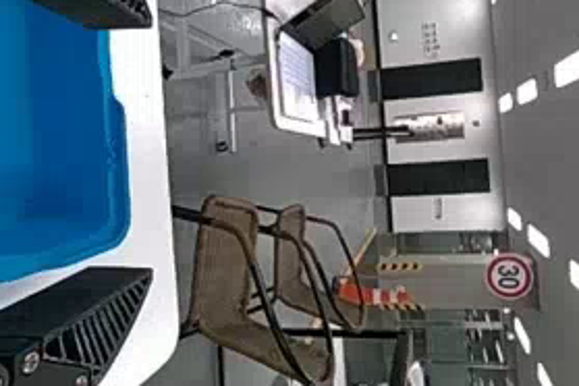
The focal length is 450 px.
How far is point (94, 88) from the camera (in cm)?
37.8
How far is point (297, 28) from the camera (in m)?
1.290
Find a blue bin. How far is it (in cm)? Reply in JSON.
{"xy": [34, 189], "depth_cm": 38.0}
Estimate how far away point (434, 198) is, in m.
9.590
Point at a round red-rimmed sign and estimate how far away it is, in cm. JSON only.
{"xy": [507, 274], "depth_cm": 455.1}
